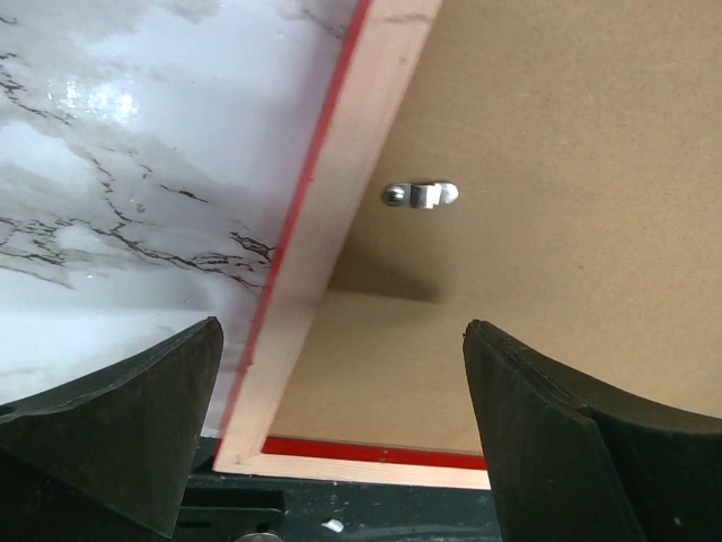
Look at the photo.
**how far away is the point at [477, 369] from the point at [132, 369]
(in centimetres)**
~9.3 cm

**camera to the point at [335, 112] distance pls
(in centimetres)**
~11.9 cm

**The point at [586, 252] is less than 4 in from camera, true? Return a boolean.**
false

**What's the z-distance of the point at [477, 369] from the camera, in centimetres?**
~13.3 cm

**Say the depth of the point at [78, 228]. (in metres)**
~0.136 m

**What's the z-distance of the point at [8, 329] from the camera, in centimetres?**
~15.0 cm

